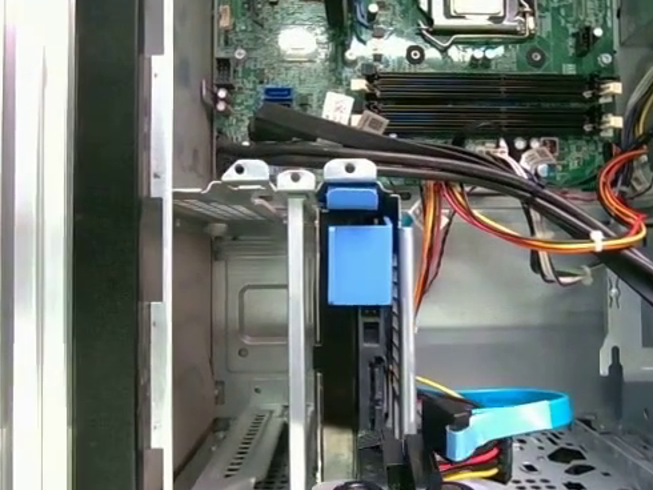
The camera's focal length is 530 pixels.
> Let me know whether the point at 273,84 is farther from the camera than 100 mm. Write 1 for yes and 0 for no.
1
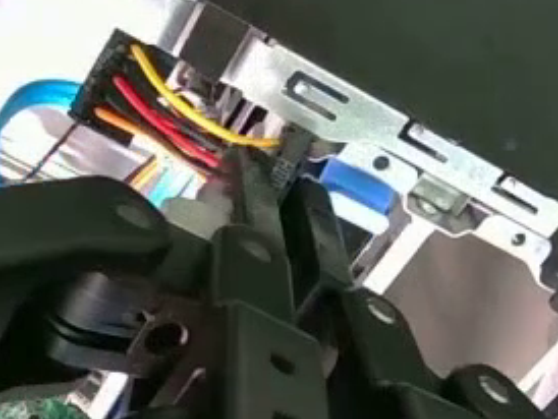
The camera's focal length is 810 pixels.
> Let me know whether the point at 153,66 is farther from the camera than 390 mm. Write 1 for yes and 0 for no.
0
